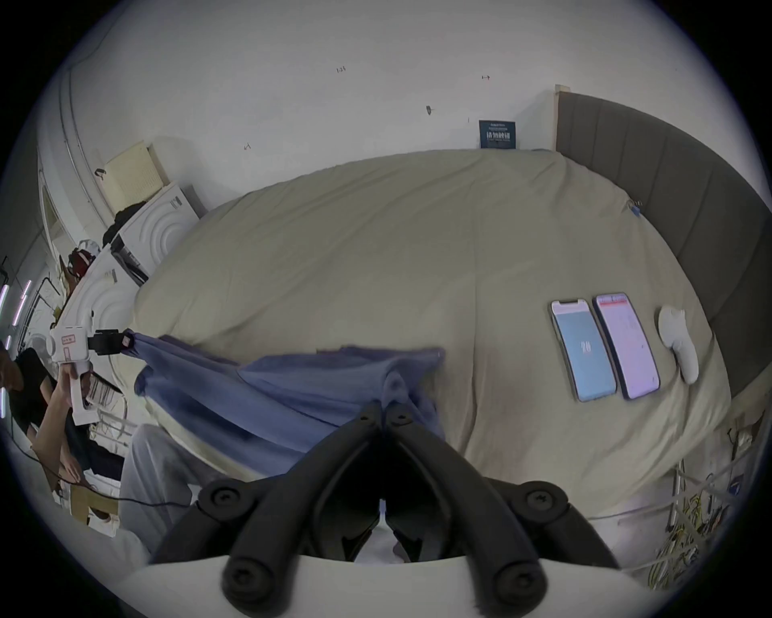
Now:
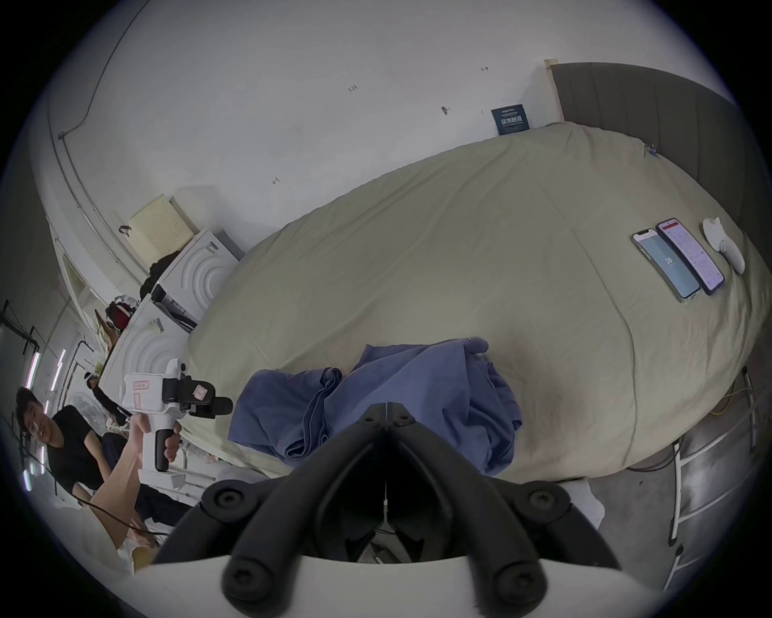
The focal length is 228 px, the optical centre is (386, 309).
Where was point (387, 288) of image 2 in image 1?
[279, 296]
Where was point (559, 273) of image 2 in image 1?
[431, 328]
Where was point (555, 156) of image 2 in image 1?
[516, 186]
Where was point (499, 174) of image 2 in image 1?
[442, 192]
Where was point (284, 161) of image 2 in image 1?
[259, 129]
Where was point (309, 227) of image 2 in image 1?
[261, 203]
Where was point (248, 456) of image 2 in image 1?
[159, 417]
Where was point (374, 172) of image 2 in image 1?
[342, 157]
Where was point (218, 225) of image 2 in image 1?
[187, 179]
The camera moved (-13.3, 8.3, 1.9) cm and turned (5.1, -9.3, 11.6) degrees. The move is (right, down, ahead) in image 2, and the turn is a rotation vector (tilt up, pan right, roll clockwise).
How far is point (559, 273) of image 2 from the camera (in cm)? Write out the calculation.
In image 1: (431, 328)
Lens distortion: too large to triangulate
Depth ≈ 26.0 cm
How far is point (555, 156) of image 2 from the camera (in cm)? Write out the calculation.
In image 1: (516, 186)
Lens distortion: too large to triangulate
Depth ≈ 42.6 cm
